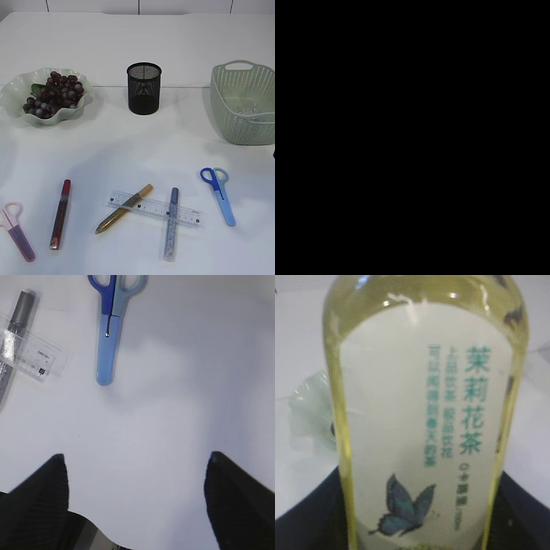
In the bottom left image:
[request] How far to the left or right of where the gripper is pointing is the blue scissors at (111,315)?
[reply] left 19 millimetres
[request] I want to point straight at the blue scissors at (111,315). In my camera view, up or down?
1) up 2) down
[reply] 1)
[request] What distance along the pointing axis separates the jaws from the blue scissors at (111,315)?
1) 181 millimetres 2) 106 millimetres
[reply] 1)
